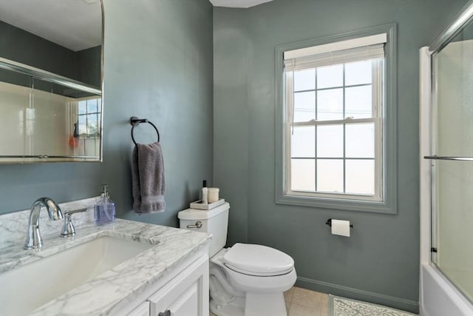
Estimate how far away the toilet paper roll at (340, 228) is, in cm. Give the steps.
Edges: (330, 227), (350, 227)
Actual size: about 15.2 cm
Apparent size = 350 - 330 = 20 px
Focal length: about 220 px
Distance = focal length * actual size / apparent size = 220 * 15.2 / 20 = 167.2 cm
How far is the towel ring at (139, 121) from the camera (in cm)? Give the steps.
Edges: (130, 132), (159, 132)
Actual size: about 16.4 cm
Apparent size = 159 - 130 = 29 px
Distance = focal length * actual size / apparent size = 220 * 16.4 / 29 = 124.4 cm
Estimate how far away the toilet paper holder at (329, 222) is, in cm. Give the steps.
Edges: (325, 222), (352, 224)
Actual size: about 22.3 cm
Apparent size = sqrt((352 - 325)^2 + (224 - 222)^2) = 27 px
Distance = focal length * actual size / apparent size = 220 * 22.3 / 27 = 181.7 cm
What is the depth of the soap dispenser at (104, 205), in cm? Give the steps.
Edges: (103, 184), (106, 224)
Actual size: about 18.6 cm
Apparent size = sqrt((106 - 103)^2 + (224 - 184)^2) = 40 px
Distance = focal length * actual size / apparent size = 220 * 18.6 / 40 = 102.3 cm
